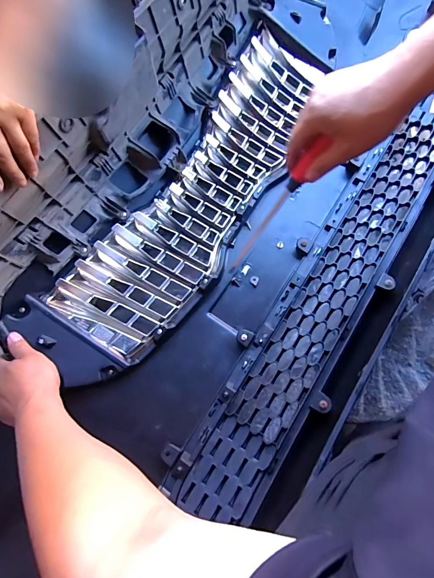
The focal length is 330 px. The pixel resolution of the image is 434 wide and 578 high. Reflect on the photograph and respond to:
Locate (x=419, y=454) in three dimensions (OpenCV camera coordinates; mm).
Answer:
(107, 87, 179)

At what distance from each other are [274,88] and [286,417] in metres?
0.624

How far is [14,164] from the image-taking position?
1.295 ft

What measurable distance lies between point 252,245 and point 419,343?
13.68 inches

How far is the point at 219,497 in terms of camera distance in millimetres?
468

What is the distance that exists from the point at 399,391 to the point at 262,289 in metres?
0.294

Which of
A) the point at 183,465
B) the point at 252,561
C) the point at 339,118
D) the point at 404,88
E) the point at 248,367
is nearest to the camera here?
the point at 252,561

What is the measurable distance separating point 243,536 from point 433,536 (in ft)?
0.410

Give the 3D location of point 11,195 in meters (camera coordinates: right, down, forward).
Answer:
(-0.265, -0.122, 0.433)

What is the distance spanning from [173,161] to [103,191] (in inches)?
5.47

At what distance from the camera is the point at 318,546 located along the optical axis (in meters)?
0.177

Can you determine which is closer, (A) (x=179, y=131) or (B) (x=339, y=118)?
(B) (x=339, y=118)

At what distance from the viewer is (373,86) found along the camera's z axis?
283 millimetres

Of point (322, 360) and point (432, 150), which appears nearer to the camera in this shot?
point (322, 360)

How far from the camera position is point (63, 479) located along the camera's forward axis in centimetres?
28.3

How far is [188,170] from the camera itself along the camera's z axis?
2.024ft

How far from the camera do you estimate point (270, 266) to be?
2.011 ft

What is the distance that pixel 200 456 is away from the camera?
0.495 metres

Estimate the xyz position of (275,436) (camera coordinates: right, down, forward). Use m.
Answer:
(0.084, 0.209, 0.489)

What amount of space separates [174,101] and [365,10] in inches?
17.49

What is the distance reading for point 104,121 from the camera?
470 millimetres

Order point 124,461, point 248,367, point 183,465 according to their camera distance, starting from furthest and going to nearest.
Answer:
point 248,367 > point 183,465 > point 124,461

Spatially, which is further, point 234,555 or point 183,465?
point 183,465
